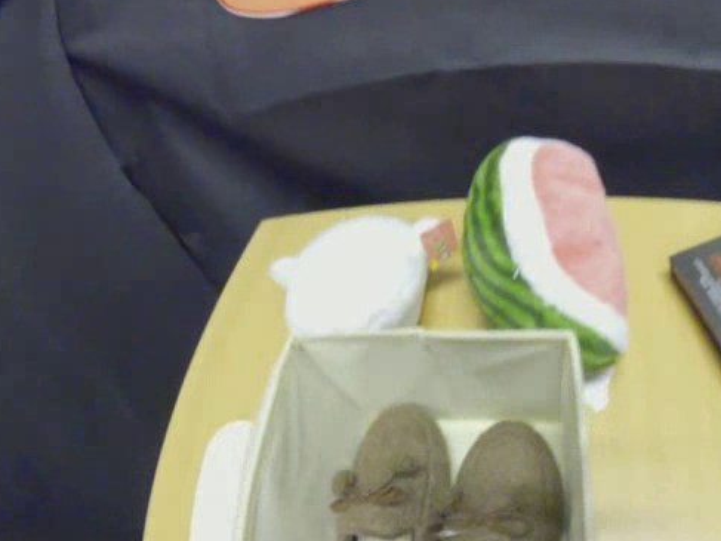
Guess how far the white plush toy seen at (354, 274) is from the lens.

The camera is 46 centimeters from the white plush toy seen at (354, 274).

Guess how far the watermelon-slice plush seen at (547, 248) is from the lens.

The camera is 37 centimeters from the watermelon-slice plush seen at (547, 248).

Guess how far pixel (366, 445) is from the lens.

The camera is 37 centimeters from pixel (366, 445).

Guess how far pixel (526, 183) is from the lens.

The camera is 43 centimeters from pixel (526, 183).

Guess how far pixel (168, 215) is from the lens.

The camera is 93 centimeters from pixel (168, 215).

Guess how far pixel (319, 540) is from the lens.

The camera is 31 centimeters from pixel (319, 540).

